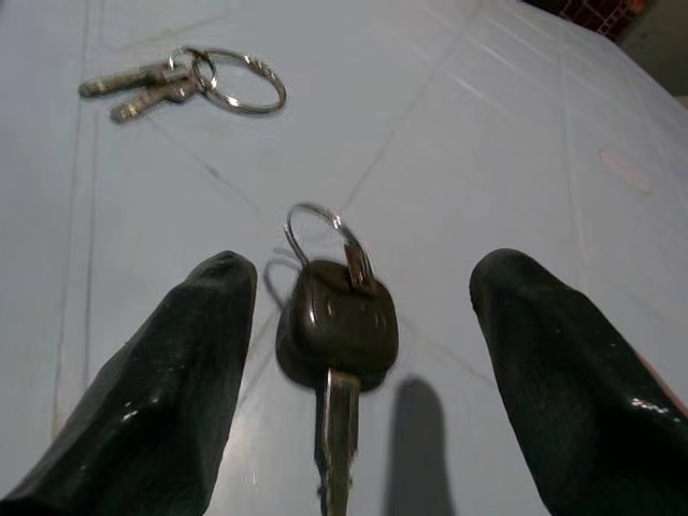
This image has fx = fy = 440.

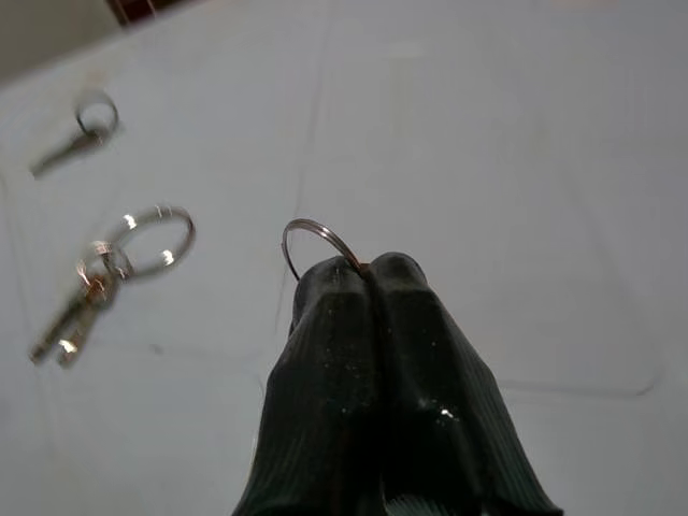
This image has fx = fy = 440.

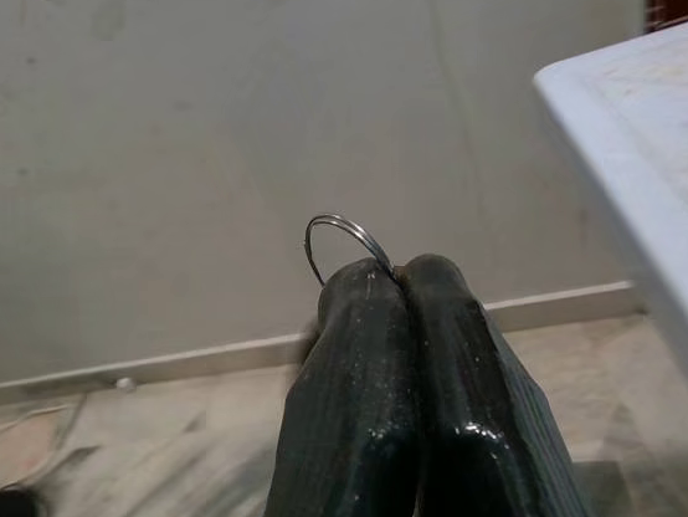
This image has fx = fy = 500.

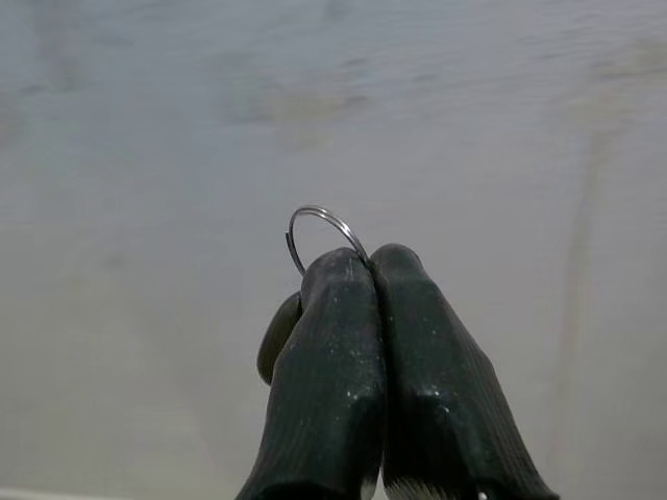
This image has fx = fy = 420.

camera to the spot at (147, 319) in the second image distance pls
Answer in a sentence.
The z-distance from the camera to the spot at (147, 319) in the second image is 16.4 cm.
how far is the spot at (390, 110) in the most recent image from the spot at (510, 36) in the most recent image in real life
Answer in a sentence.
The spot at (510, 36) in the most recent image and the spot at (390, 110) in the most recent image are 9.5 cm apart.
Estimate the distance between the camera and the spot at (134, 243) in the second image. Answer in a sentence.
In camera coordinates, the spot at (134, 243) in the second image has a depth of 19.8 cm.
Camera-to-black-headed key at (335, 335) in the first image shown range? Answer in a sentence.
The black-headed key at (335, 335) in the first image shown is at a depth of 11.3 cm.
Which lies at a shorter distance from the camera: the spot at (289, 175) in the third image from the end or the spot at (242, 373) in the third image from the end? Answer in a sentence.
Looking at the spot at (289, 175) in the third image from the end and the spot at (242, 373) in the third image from the end, what sits nearer the lens is the spot at (242, 373) in the third image from the end.
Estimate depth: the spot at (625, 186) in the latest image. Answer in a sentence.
The spot at (625, 186) in the latest image is at a depth of 32.4 cm.
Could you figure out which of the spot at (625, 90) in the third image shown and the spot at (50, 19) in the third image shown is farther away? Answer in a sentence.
Ranking the spot at (625, 90) in the third image shown and the spot at (50, 19) in the third image shown by depth, the farther comes out as the spot at (50, 19) in the third image shown.
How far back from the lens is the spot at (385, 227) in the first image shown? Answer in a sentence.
Relative to the camera, the spot at (385, 227) in the first image shown sits at a depth of 16.1 cm.
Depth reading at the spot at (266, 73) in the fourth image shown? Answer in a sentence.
From where the picture was taken, the spot at (266, 73) in the fourth image shown is about 32.6 cm away.
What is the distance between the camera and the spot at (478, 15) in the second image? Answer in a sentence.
The camera depth at the spot at (478, 15) in the second image is 29.0 cm.
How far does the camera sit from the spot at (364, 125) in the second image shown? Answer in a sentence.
From the lens, the spot at (364, 125) in the second image shown is about 22.6 cm away.
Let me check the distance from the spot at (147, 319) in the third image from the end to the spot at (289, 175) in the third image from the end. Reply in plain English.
Straight-line distance, the spot at (147, 319) in the third image from the end to the spot at (289, 175) in the third image from the end: 9.1 cm.
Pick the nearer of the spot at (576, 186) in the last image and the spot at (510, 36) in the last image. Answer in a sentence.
The nearer to the camera, of the spot at (576, 186) in the last image and the spot at (510, 36) in the last image, is the spot at (510, 36) in the last image.
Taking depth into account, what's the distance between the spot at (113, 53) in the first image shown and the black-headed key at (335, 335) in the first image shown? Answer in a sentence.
The segment joining the spot at (113, 53) in the first image shown and the black-headed key at (335, 335) in the first image shown has a length of 13.7 cm.
